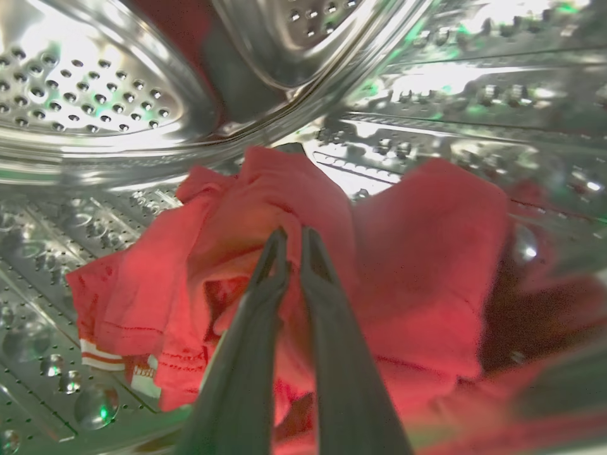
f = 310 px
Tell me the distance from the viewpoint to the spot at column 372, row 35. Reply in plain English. The estimated depth of the spot at column 372, row 35 from the camera is 27.8 cm.
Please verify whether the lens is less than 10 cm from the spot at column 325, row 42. No
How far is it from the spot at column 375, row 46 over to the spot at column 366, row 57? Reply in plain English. Going straight from the spot at column 375, row 46 to the spot at column 366, row 57 covers 1.2 cm.
